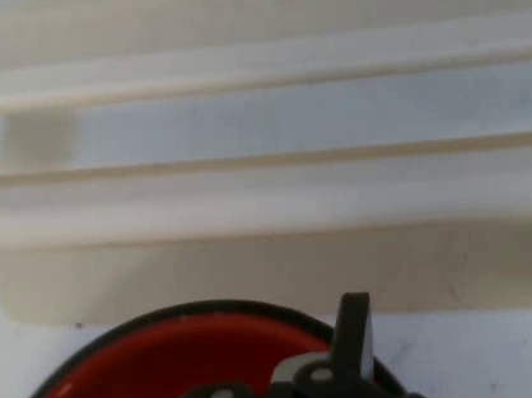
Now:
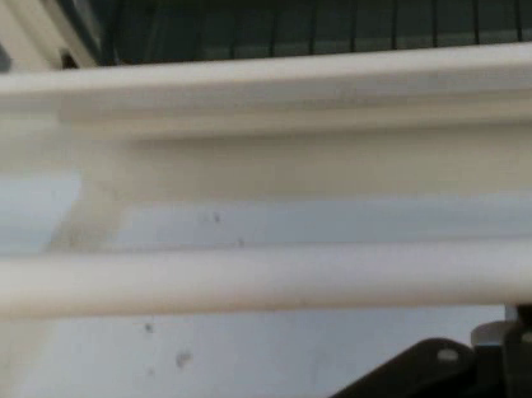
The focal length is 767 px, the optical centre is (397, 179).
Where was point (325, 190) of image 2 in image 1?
out of view
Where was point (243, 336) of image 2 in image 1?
out of view
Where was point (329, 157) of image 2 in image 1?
out of view
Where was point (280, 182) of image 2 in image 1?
out of view
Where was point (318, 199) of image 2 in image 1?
out of view
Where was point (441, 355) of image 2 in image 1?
on the gripper
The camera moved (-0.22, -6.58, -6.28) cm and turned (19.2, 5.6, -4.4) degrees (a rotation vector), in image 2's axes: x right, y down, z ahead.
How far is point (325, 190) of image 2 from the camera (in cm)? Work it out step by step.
Same point in image 1: out of view, so can't triangulate
Depth by eye ≈ 43.8 cm
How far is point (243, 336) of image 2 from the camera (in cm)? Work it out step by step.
Same point in image 1: out of view, so can't triangulate
Depth by eye ≈ 39.7 cm
